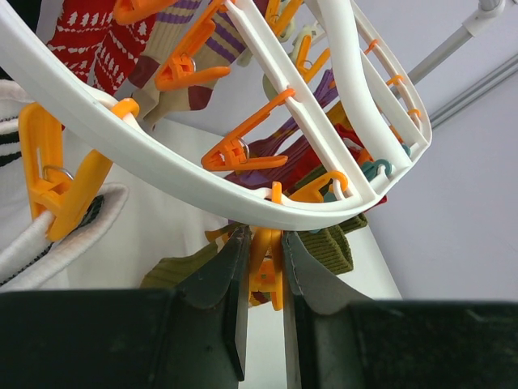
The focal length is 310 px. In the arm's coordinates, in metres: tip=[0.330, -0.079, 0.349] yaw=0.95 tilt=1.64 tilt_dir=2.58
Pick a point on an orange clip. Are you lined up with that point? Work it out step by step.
Orange clip: at (267, 271)
Where the gripper would land if lowered vertically: (73, 367)
Offset right in the image ≈ 0.005 m
Offset up in the image ≈ -0.026 m, ignoring height (the point only appears above the landing spot because of the viewpoint)
Image right, in the arm's axes = (cos(yaw), sin(yaw)) = (cos(0.95), sin(0.95)) = (0.582, 0.813)
Image up, in the arm's axes = (-sin(yaw), cos(yaw)) = (-0.813, 0.582)
Move = offset right · image right + offset up · image up = 0.005 · (0.582, 0.813) + (-0.026) · (-0.813, 0.582) = (0.024, -0.011) m
Goal = tip + move = (0.330, -0.079) + (0.024, -0.011) = (0.354, -0.090) m
Distance to move = √(0.024² + (-0.011)²) = 0.026 m
Lined up (within 0.02 m)? 0.026 ≥ 0.02, so no
